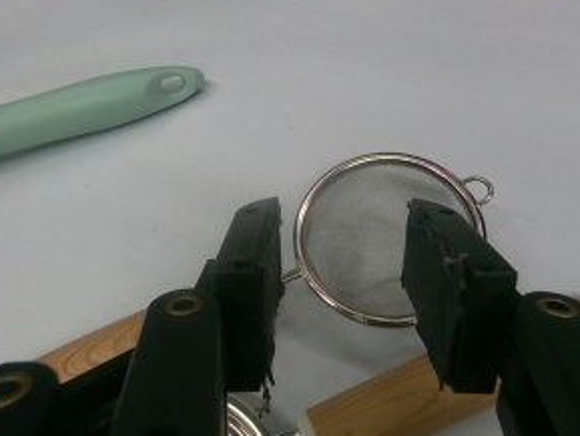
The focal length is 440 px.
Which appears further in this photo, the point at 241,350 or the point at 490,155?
the point at 490,155

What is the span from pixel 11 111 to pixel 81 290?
9.8 centimetres

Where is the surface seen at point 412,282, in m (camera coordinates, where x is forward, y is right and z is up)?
(0.104, 0.030, -0.015)

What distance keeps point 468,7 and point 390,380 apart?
0.766 ft

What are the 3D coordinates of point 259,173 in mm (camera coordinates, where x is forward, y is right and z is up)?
(211, -14, 21)

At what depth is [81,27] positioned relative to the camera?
27.4 centimetres

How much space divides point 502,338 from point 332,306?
8.9cm

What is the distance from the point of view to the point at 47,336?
176 mm

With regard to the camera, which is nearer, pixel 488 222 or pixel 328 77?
pixel 488 222

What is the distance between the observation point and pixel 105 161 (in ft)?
0.720

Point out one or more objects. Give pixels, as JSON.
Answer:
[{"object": "small mesh strainer", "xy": [368, 234]}]

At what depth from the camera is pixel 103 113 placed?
0.219 meters

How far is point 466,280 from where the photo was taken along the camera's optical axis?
0.249 ft

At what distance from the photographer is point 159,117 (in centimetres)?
23.2

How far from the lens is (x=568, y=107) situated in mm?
221

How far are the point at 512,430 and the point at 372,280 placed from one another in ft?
0.375

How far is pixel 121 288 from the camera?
0.185 m

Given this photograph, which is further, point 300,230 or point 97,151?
point 97,151
